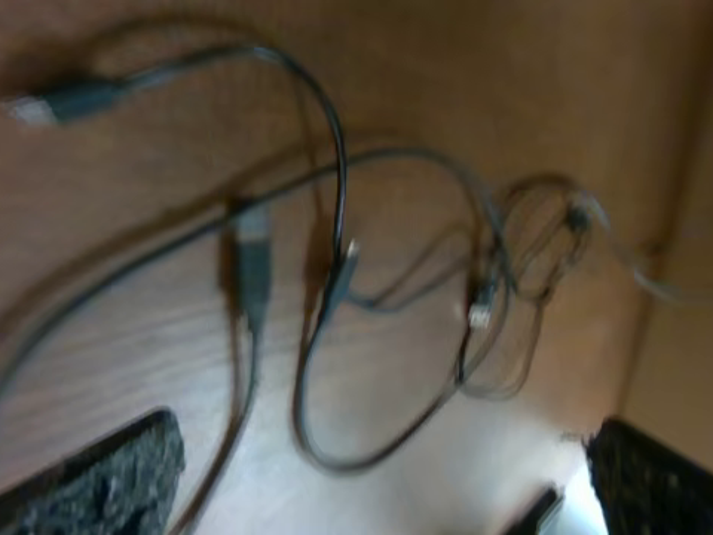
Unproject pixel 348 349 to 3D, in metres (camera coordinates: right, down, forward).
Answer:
(-0.004, 0.042, 0.248)

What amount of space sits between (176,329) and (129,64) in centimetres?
8.7

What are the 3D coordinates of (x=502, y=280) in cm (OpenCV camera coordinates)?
(11.0, 0.9, 35.3)

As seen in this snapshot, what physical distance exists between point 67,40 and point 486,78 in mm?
208

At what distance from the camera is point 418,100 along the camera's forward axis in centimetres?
23.4

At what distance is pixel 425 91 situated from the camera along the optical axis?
23.6cm

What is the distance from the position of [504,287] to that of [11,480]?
0.990 feet

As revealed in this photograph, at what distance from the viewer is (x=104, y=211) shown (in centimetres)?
15.0

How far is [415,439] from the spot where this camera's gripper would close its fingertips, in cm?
24.7

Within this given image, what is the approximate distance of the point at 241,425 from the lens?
0.691ft

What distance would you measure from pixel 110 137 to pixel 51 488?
0.354ft

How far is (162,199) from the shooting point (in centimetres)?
16.1

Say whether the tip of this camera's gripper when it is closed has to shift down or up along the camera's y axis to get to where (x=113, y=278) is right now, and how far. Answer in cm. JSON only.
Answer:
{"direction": "up", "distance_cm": 3.0}

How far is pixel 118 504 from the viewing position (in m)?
0.076

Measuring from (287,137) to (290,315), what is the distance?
0.075m

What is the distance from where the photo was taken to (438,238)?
0.278 m

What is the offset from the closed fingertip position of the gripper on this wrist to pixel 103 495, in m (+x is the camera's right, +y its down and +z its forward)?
(-0.043, -0.001, -0.023)

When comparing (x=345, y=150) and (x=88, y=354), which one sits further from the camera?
(x=345, y=150)

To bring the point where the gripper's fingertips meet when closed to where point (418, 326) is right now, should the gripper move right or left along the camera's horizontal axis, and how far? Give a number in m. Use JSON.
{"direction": "right", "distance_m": 0.030}

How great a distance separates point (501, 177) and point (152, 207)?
0.225 meters

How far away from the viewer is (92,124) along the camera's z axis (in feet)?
0.465

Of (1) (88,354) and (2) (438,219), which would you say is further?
(2) (438,219)

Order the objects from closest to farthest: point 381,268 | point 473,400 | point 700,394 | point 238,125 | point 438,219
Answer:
point 238,125, point 381,268, point 438,219, point 473,400, point 700,394

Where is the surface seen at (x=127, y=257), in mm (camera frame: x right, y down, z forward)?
(-72, -3, 158)

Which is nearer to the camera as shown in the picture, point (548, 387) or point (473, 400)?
point (473, 400)

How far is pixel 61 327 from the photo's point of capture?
0.150m

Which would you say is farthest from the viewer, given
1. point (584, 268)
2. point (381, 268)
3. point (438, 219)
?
point (584, 268)
